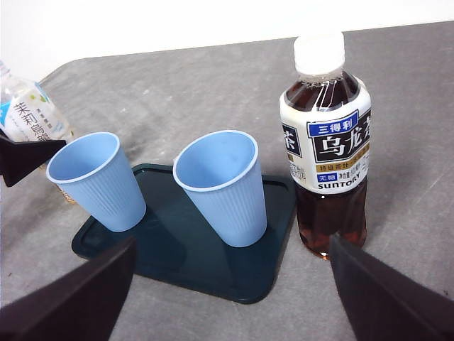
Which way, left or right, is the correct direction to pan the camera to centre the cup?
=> left
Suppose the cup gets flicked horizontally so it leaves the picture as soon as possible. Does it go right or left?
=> left
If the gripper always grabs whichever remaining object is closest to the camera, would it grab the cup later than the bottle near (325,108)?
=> yes
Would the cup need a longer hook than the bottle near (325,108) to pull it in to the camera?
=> yes
